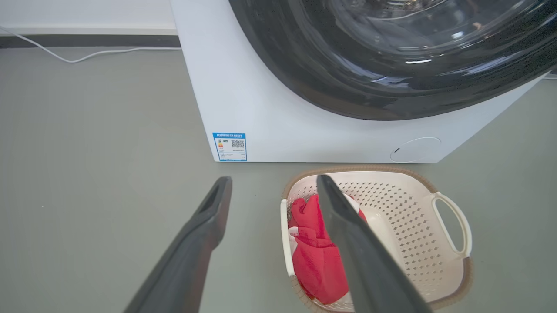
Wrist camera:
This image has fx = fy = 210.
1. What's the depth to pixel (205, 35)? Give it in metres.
0.267 metres
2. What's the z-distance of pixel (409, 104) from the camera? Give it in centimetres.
32.8 centimetres
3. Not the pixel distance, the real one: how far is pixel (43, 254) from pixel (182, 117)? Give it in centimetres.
42.6 centimetres
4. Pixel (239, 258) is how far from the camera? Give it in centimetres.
42.6 centimetres
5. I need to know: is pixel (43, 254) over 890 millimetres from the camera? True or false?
False
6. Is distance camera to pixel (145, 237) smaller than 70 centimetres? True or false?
True
